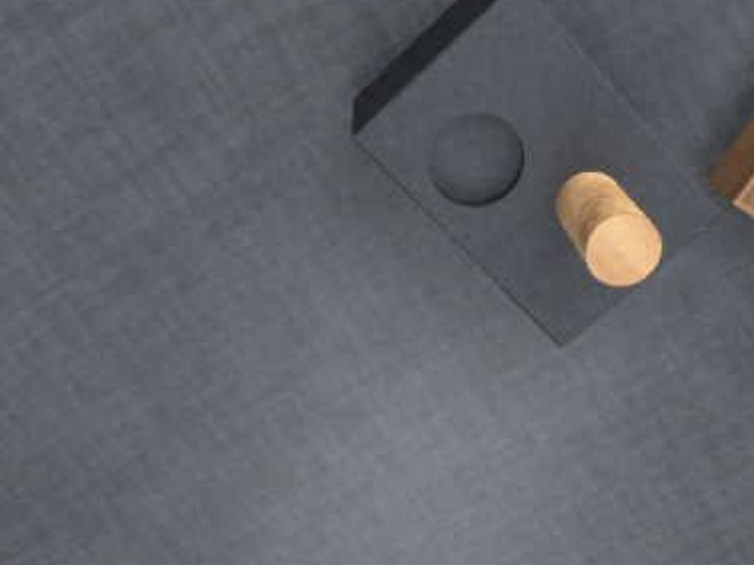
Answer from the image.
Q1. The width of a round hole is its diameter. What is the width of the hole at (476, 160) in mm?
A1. 22

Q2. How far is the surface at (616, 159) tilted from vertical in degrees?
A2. 90

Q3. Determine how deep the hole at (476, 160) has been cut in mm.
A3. 4

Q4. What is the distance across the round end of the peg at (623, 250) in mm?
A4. 15

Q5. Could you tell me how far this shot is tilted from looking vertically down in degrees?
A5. 22

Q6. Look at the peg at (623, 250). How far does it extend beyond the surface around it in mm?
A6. 31

